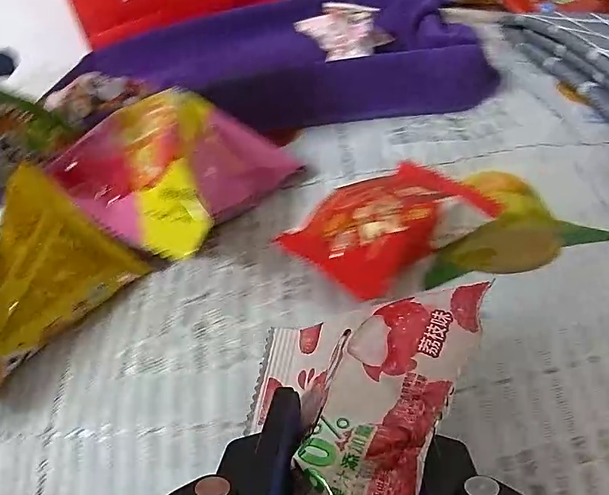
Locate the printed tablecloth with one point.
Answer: x=597, y=241
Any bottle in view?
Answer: No
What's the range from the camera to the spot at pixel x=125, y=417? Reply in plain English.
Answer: Approximately 14.3 centimetres.
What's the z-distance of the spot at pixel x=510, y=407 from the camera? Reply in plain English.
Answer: Depth: 11.9 centimetres.
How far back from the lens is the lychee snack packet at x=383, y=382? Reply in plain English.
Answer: Around 9.8 centimetres.
